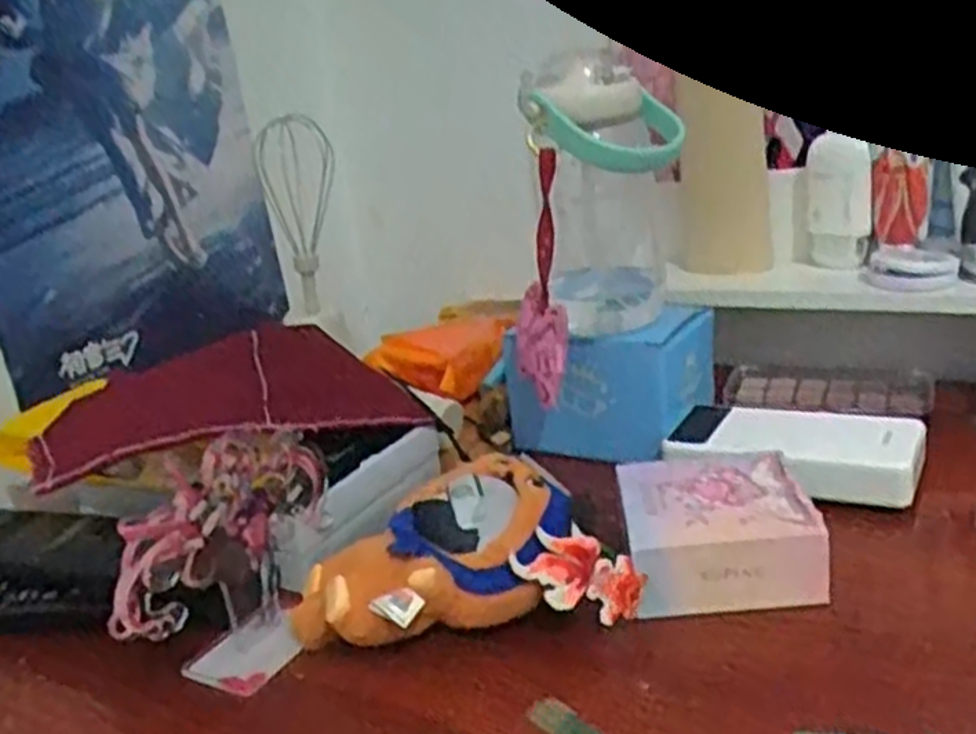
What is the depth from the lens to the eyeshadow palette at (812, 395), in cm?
69.2
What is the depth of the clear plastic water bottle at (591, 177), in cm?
60.3
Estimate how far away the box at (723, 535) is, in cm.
50.7
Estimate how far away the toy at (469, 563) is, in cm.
48.1
